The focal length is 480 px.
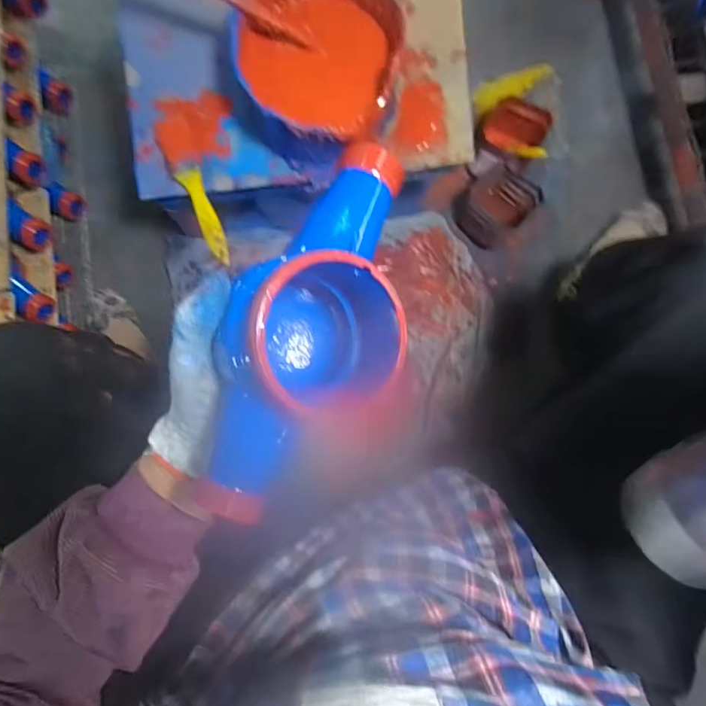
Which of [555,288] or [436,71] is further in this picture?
[555,288]

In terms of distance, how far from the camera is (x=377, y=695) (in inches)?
7.87

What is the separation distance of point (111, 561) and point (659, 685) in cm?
41.2

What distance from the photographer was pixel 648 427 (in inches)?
13.37

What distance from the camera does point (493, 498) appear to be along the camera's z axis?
419mm

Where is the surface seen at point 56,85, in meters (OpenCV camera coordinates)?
(-0.470, -0.421, 0.744)

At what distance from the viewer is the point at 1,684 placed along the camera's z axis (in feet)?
0.823

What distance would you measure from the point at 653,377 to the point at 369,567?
233 millimetres

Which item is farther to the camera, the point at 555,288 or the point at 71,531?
the point at 555,288

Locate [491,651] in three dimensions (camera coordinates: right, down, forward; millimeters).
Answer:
(69, 152, 242)

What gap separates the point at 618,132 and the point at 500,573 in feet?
2.499

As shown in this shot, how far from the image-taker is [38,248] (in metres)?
0.638

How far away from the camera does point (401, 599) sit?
0.316 m

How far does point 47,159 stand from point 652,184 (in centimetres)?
94.4

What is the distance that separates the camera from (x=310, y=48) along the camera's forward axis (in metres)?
0.494

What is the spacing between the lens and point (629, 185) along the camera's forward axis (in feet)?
2.699

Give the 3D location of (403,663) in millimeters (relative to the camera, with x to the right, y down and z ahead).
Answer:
(25, 161, 244)

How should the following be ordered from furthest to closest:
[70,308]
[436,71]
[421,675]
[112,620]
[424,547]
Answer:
[70,308]
[436,71]
[424,547]
[112,620]
[421,675]

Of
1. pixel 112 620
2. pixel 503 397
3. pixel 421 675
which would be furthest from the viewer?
pixel 503 397

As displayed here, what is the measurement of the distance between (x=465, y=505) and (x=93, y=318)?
63.8cm

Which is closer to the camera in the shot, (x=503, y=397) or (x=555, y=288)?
(x=503, y=397)

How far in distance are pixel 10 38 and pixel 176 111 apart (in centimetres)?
33.6

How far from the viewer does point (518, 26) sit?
0.898 m
